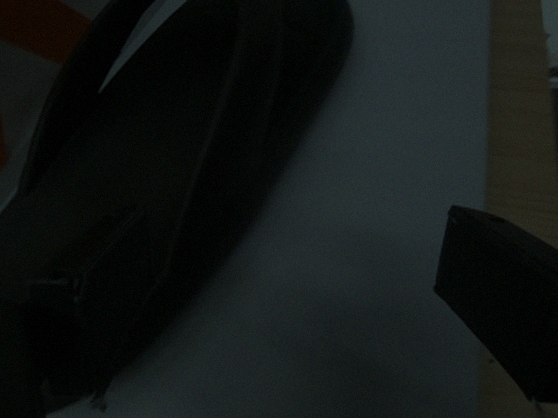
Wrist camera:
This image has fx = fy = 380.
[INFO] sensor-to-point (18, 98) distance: 0.213 m
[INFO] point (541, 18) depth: 0.269 m
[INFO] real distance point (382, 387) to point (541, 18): 0.276 m
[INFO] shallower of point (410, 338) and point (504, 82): point (410, 338)
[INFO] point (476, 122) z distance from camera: 0.198 m
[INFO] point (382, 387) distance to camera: 0.134 m
